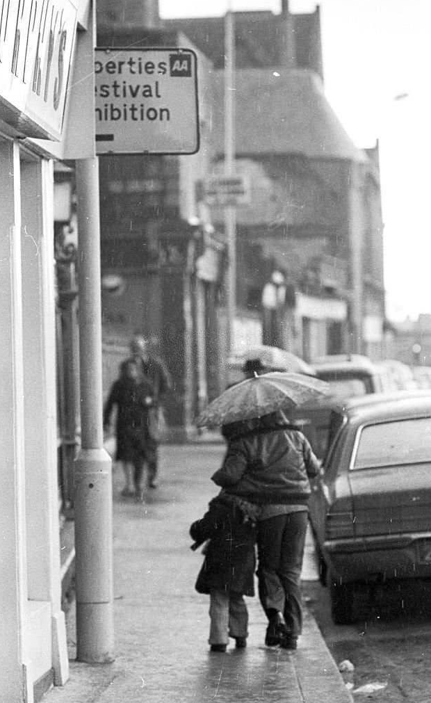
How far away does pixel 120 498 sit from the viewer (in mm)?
17454

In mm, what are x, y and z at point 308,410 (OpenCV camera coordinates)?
(1084, 690, 16750)

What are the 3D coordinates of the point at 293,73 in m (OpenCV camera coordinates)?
(3.72, -13.36, 68.87)

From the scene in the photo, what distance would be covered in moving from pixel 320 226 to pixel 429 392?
57.3 metres

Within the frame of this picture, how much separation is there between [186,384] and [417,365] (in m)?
32.0

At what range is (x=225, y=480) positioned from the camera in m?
8.12

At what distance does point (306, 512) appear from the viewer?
8.30 metres

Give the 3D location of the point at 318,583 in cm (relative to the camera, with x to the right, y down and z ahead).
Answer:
(83, 187, 1152)

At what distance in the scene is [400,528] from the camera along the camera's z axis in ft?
28.8

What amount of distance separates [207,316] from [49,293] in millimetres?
29689

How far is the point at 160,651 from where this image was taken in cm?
821

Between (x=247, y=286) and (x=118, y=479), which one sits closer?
(x=118, y=479)

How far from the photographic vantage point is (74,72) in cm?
767

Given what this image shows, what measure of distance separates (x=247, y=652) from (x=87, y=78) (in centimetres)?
335

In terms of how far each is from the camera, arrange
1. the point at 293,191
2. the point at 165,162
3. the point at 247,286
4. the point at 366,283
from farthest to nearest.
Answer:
1. the point at 366,283
2. the point at 293,191
3. the point at 247,286
4. the point at 165,162

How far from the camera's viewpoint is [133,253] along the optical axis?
32.2m

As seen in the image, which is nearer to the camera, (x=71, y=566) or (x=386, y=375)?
(x=71, y=566)

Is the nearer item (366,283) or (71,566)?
(71,566)

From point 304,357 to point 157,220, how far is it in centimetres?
2487

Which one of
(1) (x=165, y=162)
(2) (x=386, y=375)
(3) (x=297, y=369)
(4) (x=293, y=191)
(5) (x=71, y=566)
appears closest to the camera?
(5) (x=71, y=566)

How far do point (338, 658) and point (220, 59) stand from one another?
195 feet

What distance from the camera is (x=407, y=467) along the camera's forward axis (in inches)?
359

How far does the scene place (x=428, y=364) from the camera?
7331 cm
